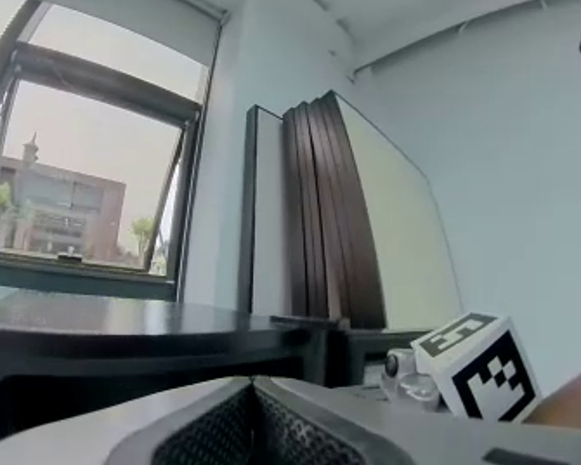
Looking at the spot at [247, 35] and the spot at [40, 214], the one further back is the spot at [247, 35].
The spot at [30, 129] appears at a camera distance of 641 millimeters.
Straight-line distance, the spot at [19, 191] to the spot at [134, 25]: 790 millimeters.
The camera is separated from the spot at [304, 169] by 801 millimeters.
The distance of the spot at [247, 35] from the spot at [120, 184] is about 833 millimeters.
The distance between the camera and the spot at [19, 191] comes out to 611 millimeters.
